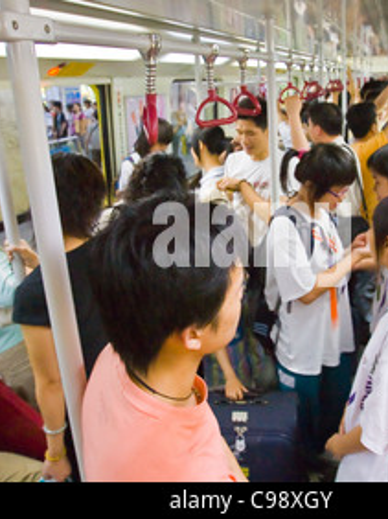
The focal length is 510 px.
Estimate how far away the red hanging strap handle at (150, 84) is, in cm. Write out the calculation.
Endpoints: (152, 34), (150, 147)
True span ≈ 32.9 cm
Span in the image = sqrt((152 - 150)^2 + (147 - 34)^2) = 113 px
Distance = focal length * true span / span in the image = 510 * 32.9 / 113 = 148.5 cm
